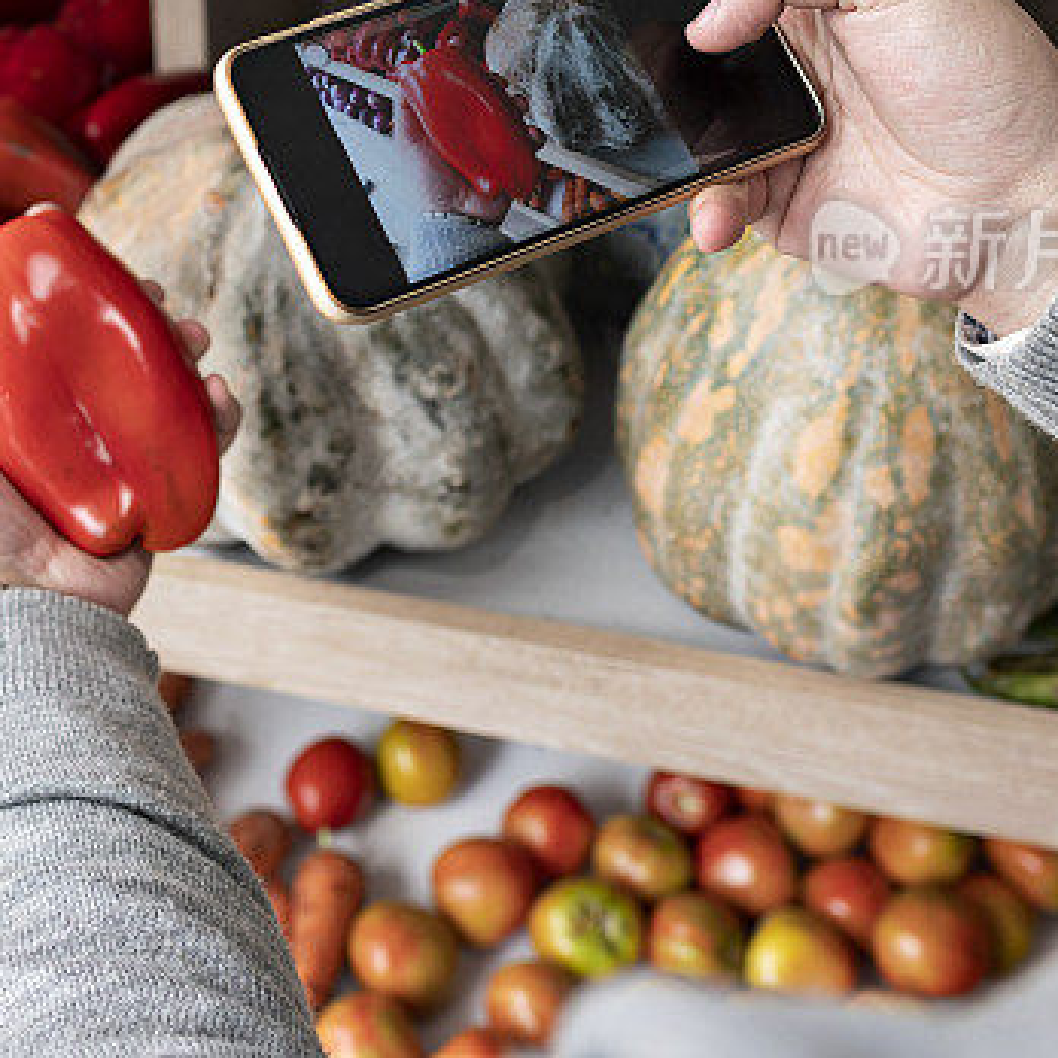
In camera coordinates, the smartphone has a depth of 71.4 centimetres.
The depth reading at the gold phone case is 71.1 centimetres.
